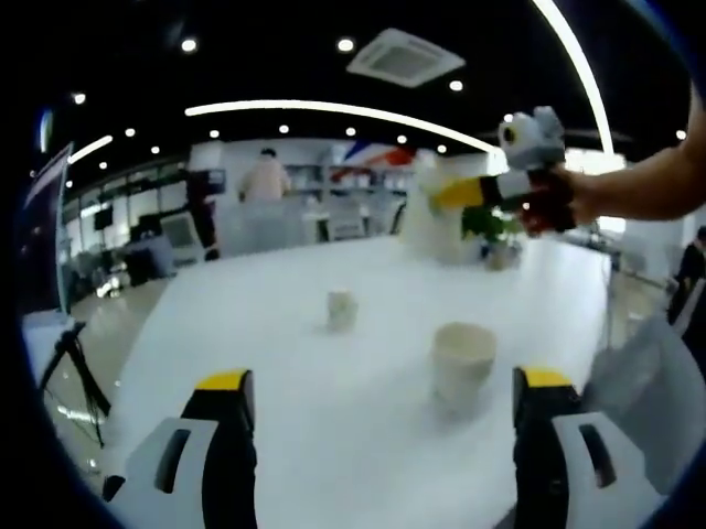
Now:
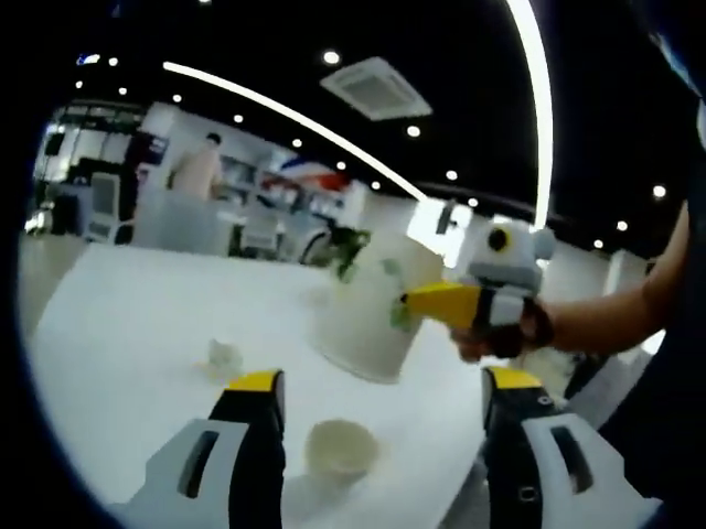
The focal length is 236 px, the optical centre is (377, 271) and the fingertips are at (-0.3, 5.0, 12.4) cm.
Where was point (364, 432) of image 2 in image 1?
[482, 329]
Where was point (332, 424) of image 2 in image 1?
[453, 325]
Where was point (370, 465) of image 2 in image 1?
[494, 354]
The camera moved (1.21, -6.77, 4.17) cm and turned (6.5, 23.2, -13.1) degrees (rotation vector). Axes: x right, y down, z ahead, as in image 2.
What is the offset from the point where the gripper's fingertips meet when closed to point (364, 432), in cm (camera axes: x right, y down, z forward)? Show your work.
In image 1: (482, 329)
Lens distortion: too large to triangulate
Depth ≈ 20.7 cm
Right of the camera ≈ -1.4 cm
Down from the camera ≈ 17.1 cm
From the fingertips = (right, down, depth) - fingertips = (-1.4, 17.1, 20.7) - (-0.3, 5.0, 12.4) = (-1.1, 12.1, 8.3) cm
Is that point where the fingertips would close? no
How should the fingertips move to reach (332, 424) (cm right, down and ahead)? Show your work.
In image 1: (453, 325)
Lens distortion: too large to triangulate
Depth ≈ 20.7 cm
Right of the camera ≈ -4.7 cm
Down from the camera ≈ 16.2 cm
From the fingertips = (right, down, depth) - fingertips = (-4.7, 16.2, 20.7) - (-0.3, 5.0, 12.4) = (-4.4, 11.2, 8.3) cm
Is that point where the fingertips would close? no
